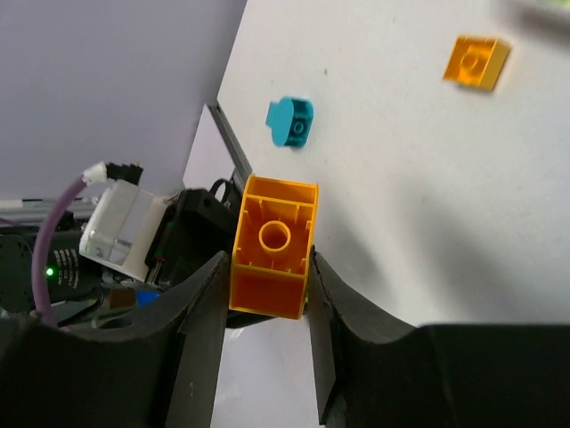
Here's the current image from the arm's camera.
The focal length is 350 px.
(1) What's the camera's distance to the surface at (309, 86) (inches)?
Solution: 17.4 inches
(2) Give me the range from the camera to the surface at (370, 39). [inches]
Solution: 13.9 inches
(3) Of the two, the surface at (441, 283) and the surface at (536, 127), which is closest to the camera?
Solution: The surface at (536, 127)
